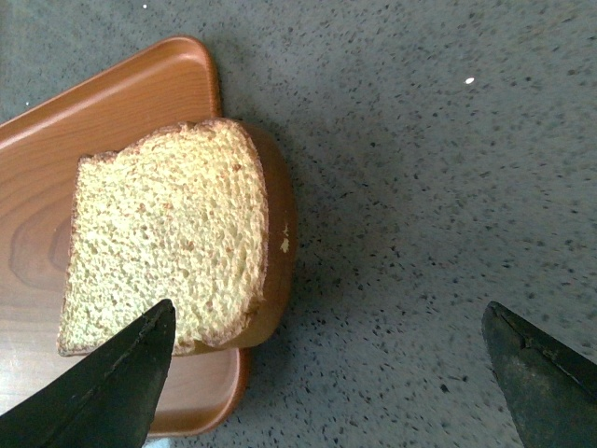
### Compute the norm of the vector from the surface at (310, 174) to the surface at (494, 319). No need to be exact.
4in

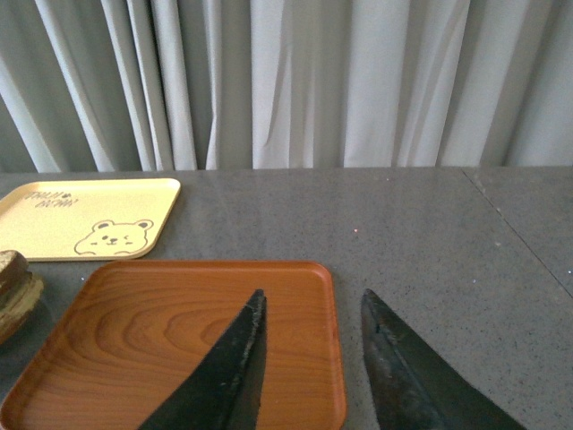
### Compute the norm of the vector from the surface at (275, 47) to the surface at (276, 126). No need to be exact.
5in

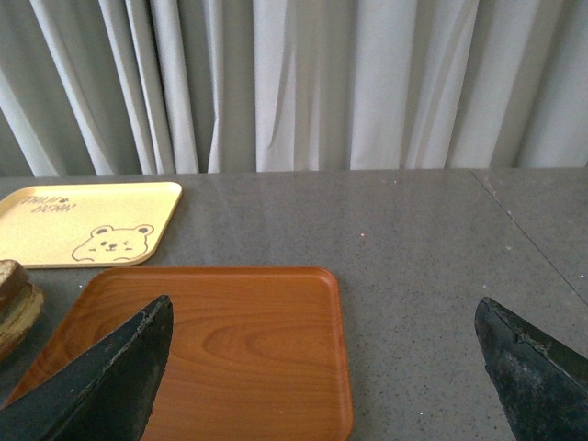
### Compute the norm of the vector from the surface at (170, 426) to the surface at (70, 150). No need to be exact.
24in

